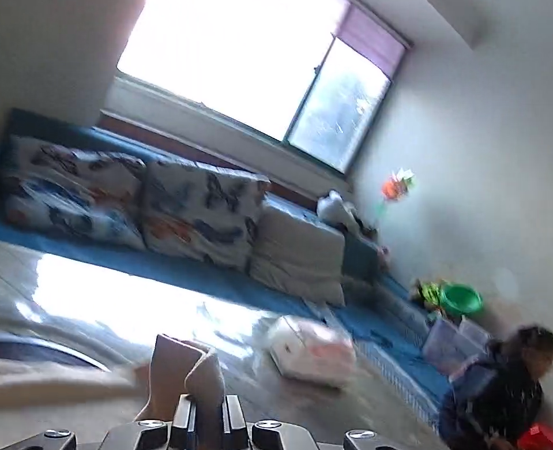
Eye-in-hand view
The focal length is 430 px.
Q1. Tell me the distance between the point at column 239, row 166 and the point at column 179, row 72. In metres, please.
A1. About 0.76 meters

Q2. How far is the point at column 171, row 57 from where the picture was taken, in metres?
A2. About 2.66 meters

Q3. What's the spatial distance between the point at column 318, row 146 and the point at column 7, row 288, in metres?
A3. About 3.13 meters

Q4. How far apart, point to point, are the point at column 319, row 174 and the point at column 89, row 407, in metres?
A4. About 3.10 meters

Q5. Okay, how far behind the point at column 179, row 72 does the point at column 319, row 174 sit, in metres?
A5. About 0.61 meters

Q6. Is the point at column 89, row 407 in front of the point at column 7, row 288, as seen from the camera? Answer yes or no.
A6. Yes

